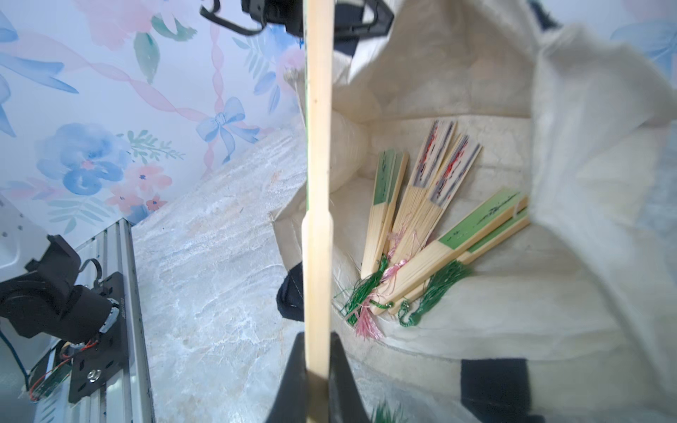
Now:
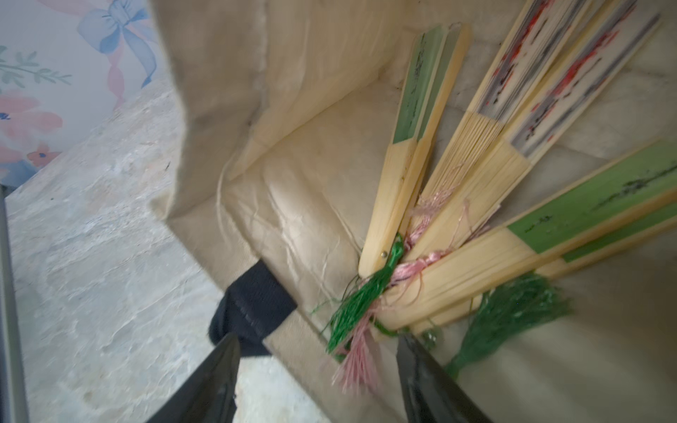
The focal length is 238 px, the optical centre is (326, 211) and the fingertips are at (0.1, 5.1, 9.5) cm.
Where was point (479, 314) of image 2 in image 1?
[428, 287]
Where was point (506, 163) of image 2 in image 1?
[430, 209]
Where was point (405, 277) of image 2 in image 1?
[388, 276]
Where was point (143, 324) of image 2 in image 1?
[222, 301]
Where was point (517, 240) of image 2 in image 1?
[443, 245]
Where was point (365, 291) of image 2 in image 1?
[368, 283]
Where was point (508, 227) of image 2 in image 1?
[439, 240]
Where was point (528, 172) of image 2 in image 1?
[442, 213]
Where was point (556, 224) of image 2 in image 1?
[461, 234]
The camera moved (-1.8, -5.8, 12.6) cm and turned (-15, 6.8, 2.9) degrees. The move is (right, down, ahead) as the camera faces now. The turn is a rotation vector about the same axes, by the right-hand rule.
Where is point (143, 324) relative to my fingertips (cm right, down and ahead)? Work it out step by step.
Same point in image 1: (222, 301)
Lens distortion: small
Corrected for the turn = (222, 301) rotated by (15, -6.8, -2.9) degrees = (198, 244)
Shift in y = 244 - 324 = -80 px
Pixels from centre = 244 - 211 = 33 px
Depth = (focal length * move down - pixels from centre * move ahead) / shift = (238 * (-5.8) - 33 * 12.6) / (-80) = (-1380.4 - 415.8) / (-80) = -1796.2 / (-80) = 22.5 cm
Right of the camera ~ -17.3 cm
Down from the camera ~ 10.0 cm
From the fingertips = (right, down, depth) - fingertips = (-17.3, 10.0, 22.5) - (0.1, 5.1, 9.5) = (-17.4, 4.9, 13.0) cm
If I closed now, would that point be between the fingertips? no
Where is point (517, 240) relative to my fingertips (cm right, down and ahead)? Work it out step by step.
Same point in image 1: (443, 245)
Lens distortion: small
Corrected for the turn = (443, 245) rotated by (15, -6.8, -2.9) degrees = (410, 177)
Shift in x = 410 - 517 = -107 px
Pixels from centre = 410 - 326 = 84 px
Depth = (focal length * move right - pixels from centre * move ahead) / shift = (238 * (-1.8) - 84 * 12.6) / (-107) = (-428.4 - 1058.4) / (-107) = -1486.8 / (-107) = 13.9 cm
Right of the camera ~ 11.3 cm
Down from the camera ~ 1.6 cm
From the fingertips = (right, down, depth) - fingertips = (11.3, 1.6, 13.9) - (0.1, 5.1, 9.5) = (11.2, -3.5, 4.4) cm
If I closed now, would that point be between the fingertips? no
